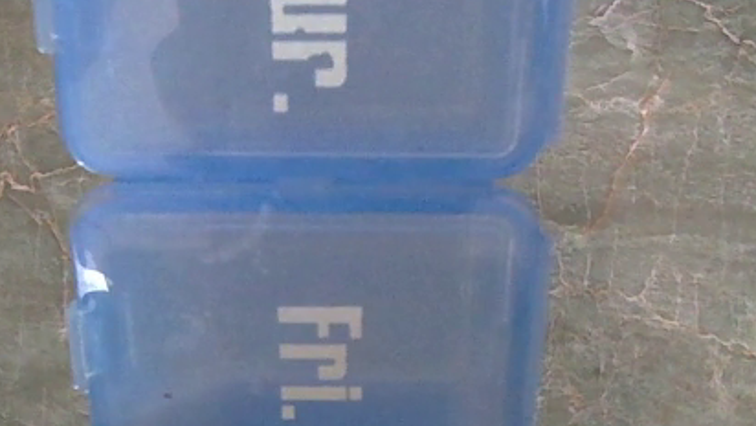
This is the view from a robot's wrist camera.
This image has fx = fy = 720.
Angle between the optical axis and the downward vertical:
13 deg
